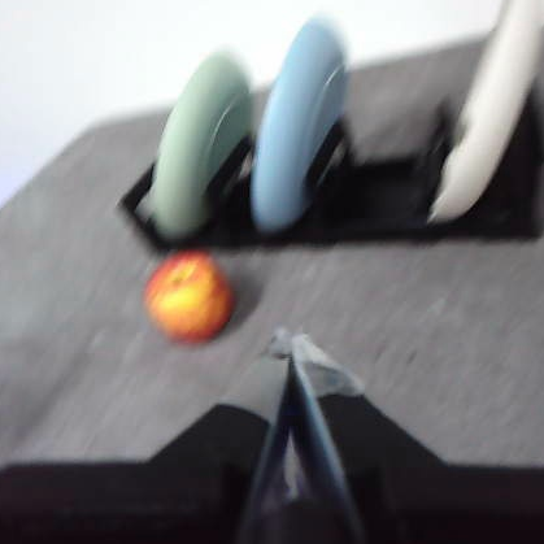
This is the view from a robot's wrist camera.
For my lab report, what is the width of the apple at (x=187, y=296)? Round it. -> 8 centimeters
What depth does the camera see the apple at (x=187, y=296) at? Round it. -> 47 centimeters
